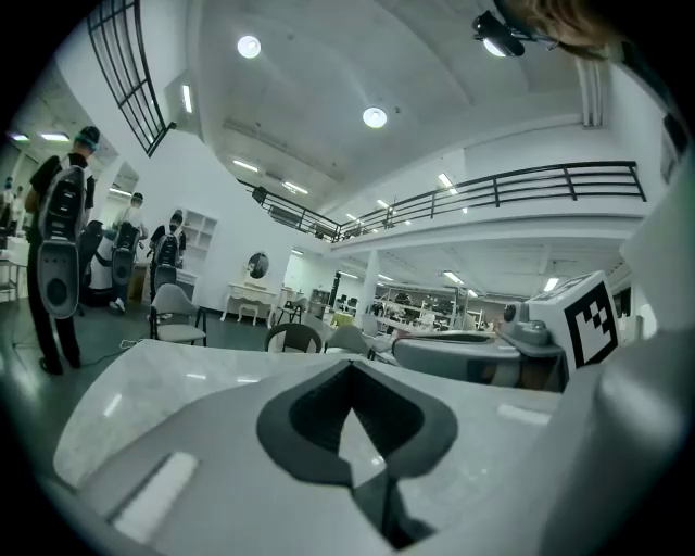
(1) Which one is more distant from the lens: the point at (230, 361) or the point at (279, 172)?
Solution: point at (279, 172)
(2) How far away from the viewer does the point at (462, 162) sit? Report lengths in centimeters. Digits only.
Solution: 404
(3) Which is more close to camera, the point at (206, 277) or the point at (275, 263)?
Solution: point at (206, 277)
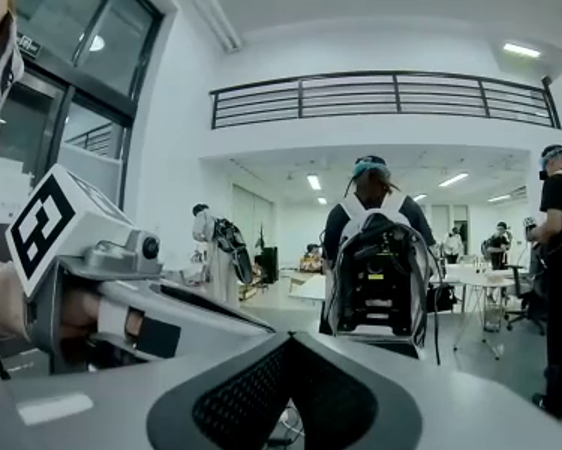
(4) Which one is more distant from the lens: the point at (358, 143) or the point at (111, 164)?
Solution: point at (358, 143)
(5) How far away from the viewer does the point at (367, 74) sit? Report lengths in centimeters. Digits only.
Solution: 306
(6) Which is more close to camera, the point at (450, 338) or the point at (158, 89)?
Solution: point at (450, 338)
